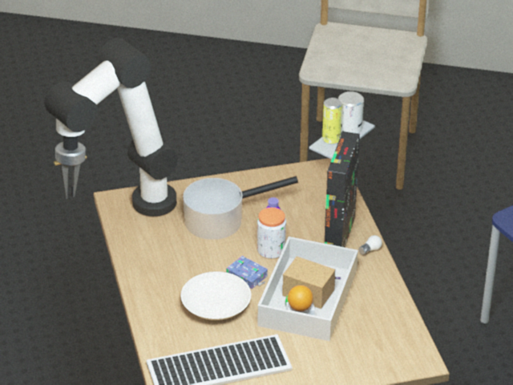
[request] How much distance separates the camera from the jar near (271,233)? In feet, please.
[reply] 14.4 ft
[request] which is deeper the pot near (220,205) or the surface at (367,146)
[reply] the surface at (367,146)
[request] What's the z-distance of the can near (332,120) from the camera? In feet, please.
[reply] 15.0 ft
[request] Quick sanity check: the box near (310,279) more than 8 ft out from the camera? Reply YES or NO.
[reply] YES
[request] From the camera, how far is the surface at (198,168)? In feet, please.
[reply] 20.3 ft
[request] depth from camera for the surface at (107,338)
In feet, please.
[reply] 17.8 ft
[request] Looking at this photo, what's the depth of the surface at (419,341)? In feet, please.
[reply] 13.8 ft
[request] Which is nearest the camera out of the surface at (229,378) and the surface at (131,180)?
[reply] the surface at (229,378)
